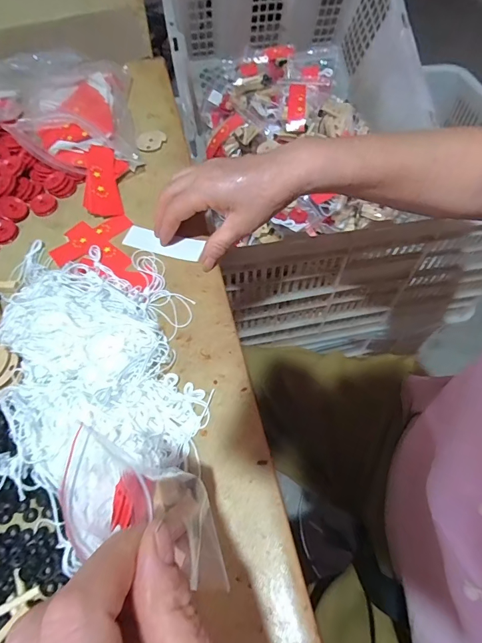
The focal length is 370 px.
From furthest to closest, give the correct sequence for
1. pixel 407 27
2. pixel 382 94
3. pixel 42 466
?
pixel 382 94, pixel 407 27, pixel 42 466

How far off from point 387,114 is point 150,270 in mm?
512

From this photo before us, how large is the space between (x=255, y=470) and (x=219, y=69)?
2.365ft

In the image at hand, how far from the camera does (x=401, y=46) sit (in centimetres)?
56.5

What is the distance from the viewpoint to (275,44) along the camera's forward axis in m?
0.700

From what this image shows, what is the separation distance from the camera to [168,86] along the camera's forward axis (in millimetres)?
523

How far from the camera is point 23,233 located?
41.3cm

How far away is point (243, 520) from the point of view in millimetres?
266

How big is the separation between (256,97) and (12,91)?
35.7cm

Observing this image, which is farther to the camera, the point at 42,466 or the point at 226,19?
the point at 226,19

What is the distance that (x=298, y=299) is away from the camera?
0.641m

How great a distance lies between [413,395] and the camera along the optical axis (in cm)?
42.5

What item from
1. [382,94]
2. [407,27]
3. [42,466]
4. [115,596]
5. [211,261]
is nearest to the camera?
[115,596]

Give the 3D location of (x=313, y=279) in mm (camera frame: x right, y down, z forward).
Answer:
(118, -67, 602)

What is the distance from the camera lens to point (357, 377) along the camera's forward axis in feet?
1.516

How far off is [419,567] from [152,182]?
46.6 centimetres

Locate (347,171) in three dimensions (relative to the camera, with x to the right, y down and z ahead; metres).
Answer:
(0.095, -0.133, 0.330)

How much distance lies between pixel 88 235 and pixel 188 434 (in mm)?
249

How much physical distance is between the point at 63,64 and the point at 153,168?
23.5 cm

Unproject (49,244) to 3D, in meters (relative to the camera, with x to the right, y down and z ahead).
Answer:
(-0.207, -0.083, 0.402)

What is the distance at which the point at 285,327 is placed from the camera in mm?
712

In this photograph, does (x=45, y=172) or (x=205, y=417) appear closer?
(x=205, y=417)

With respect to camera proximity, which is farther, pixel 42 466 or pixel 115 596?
pixel 42 466
